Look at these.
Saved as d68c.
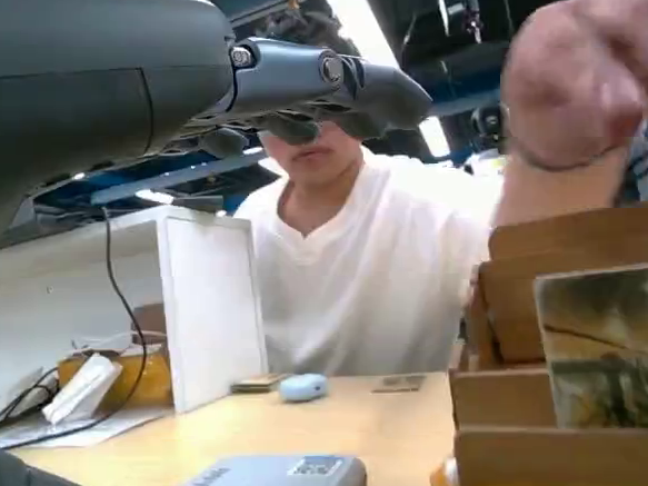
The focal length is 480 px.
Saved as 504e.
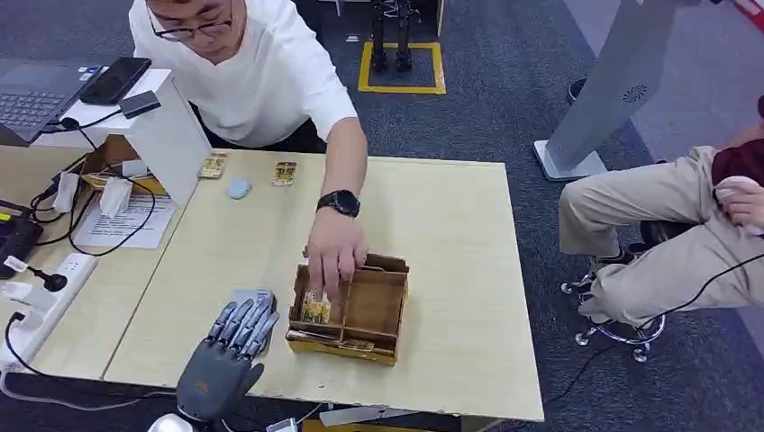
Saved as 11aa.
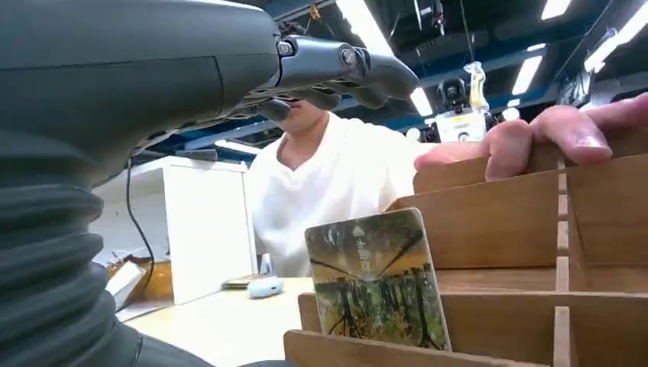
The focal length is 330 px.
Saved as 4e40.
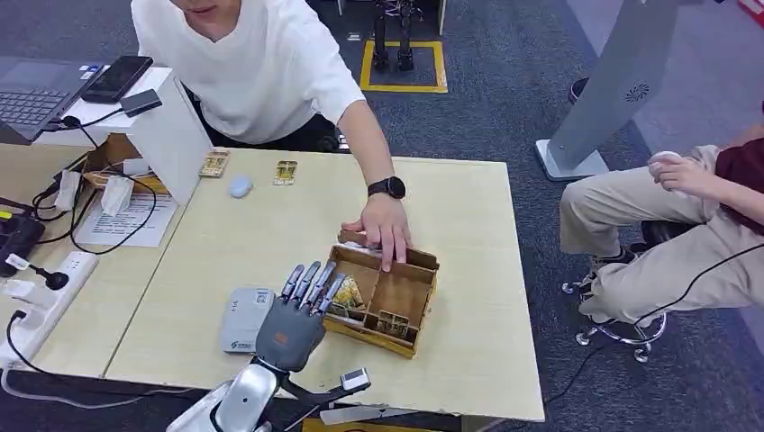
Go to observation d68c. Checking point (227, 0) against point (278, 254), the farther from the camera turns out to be point (227, 0).
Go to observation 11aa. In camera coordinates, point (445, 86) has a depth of 211.9 cm.
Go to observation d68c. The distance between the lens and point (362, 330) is 69.9 cm.
